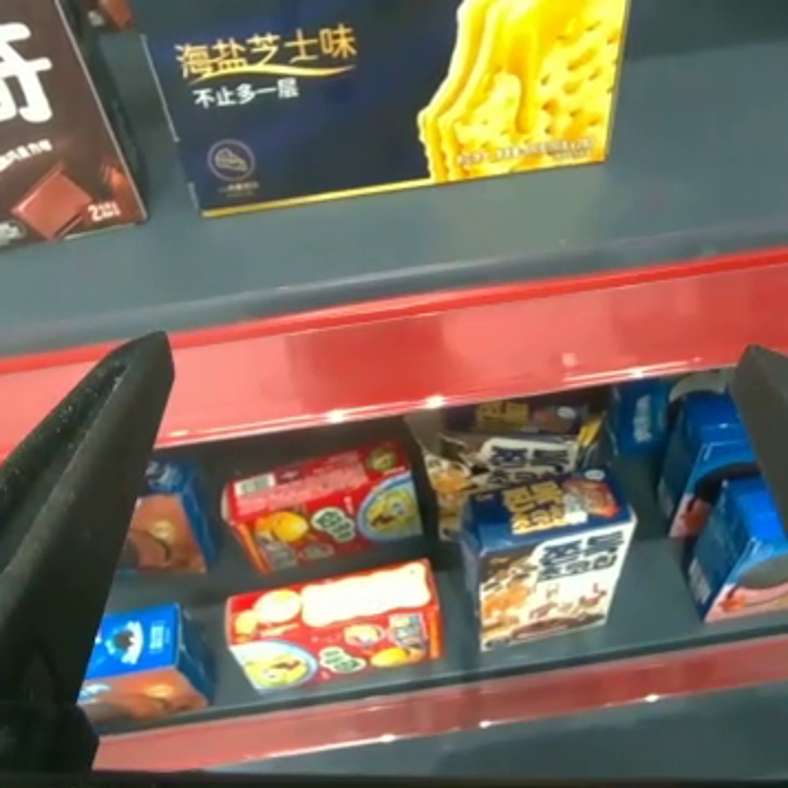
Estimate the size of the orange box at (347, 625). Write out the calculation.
Physical size ≈ 14.4 cm
Edges: (230, 648), (438, 608)
Size in the image = √((438 − 230)² + (648 − 608)²) = 212 px
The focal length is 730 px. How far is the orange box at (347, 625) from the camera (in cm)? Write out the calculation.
Depth = focal length × physical size / size in the image = 730 × 14.4 / 212 = 49.6 cm
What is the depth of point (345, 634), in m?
0.506
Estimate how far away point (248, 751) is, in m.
0.552
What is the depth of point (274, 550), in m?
0.590
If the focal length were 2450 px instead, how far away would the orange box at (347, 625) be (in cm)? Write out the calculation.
Depth = focal length × physical size / size in the image = 2450 × 14.4 / 212 = 166.4 cm
